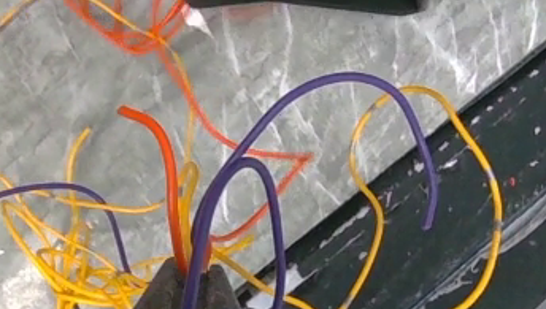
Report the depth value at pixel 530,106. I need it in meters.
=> Approximately 0.369m
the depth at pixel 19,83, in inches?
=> Approximately 10.5in
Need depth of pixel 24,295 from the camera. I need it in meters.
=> Approximately 0.278m
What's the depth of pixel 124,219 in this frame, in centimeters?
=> Approximately 29.1cm
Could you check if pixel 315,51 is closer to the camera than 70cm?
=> Yes
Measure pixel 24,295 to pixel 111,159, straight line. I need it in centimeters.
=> Approximately 6.8cm
